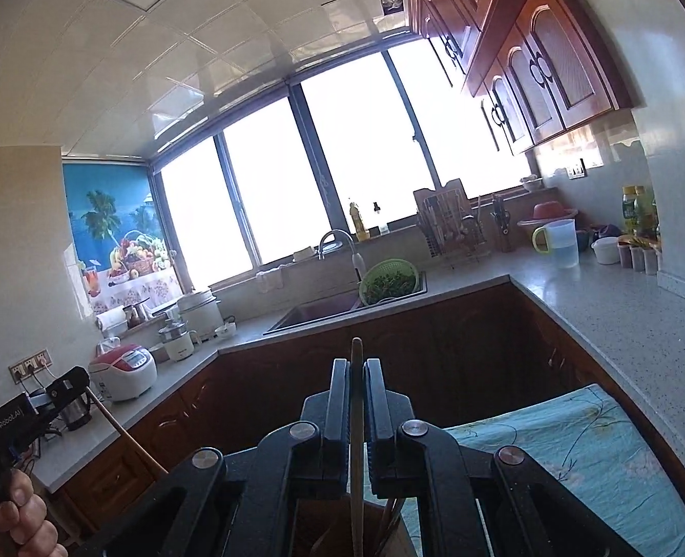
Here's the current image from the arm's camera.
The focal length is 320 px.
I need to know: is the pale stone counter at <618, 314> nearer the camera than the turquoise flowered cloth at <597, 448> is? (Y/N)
N

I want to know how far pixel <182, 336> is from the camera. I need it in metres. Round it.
The camera is 1.49 m from pixel <182, 336>.

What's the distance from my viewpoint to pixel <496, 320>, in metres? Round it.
1.11 m or so.

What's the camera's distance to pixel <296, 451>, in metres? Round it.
It's roughly 0.07 m from the lens.

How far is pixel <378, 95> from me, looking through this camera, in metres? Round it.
1.84 m or so.

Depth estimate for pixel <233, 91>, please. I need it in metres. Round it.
The camera is 1.78 m from pixel <233, 91>.

